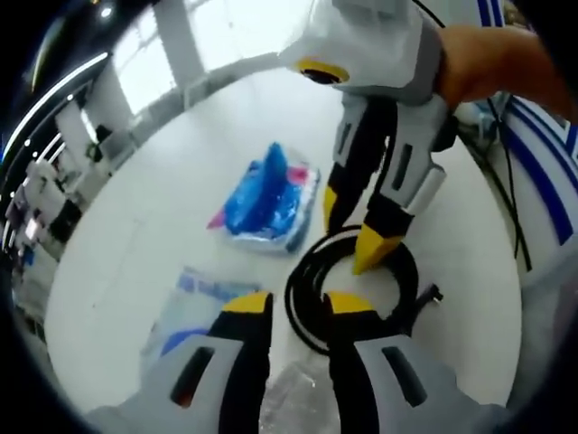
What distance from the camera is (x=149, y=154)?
516 mm

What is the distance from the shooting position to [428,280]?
136 mm

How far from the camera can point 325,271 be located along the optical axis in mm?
164

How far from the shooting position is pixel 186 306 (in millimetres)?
148

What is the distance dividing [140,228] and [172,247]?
0.119 metres

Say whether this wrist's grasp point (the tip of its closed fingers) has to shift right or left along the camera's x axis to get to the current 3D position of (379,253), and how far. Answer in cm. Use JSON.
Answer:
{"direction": "right", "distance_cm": 5.7}

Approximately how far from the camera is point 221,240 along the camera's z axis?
0.210 meters

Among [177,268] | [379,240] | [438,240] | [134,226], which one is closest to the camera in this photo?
[379,240]

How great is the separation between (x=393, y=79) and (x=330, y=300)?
0.116 meters

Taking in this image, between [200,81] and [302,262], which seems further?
[200,81]

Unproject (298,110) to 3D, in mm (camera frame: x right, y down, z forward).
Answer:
(4, -255, 433)

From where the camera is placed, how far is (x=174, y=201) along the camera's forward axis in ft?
0.922

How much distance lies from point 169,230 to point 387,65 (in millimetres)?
303

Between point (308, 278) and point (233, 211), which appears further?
point (233, 211)

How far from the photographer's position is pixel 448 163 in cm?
22.7

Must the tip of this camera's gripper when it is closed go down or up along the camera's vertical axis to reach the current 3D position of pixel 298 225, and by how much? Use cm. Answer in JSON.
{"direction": "up", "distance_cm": 3.7}

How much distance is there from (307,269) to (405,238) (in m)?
0.103

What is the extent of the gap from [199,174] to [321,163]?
0.222m

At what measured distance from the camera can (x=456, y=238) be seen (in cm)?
15.3

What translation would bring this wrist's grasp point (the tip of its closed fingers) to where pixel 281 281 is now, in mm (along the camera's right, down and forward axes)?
(-12, 12, 42)

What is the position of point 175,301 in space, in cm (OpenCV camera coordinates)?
(-12.3, 9.0, 15.1)

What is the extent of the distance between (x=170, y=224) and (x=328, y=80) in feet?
0.914

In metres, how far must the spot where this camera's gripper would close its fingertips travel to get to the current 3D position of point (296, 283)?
0.032

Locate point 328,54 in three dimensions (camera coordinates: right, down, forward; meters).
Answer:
(0.014, -0.068, 0.061)

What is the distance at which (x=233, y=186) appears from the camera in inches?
10.67

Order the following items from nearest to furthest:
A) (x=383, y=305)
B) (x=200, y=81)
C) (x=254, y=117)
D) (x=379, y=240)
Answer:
(x=379, y=240) < (x=383, y=305) < (x=254, y=117) < (x=200, y=81)
